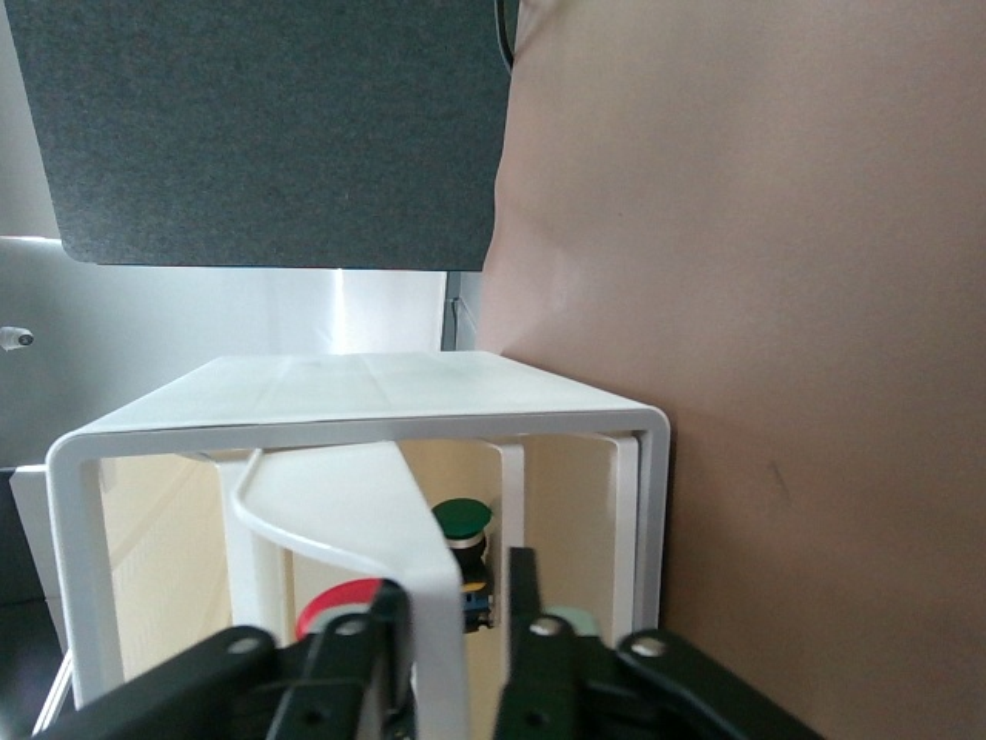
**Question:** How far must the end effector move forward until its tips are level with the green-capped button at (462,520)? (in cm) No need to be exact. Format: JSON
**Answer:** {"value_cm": 20}

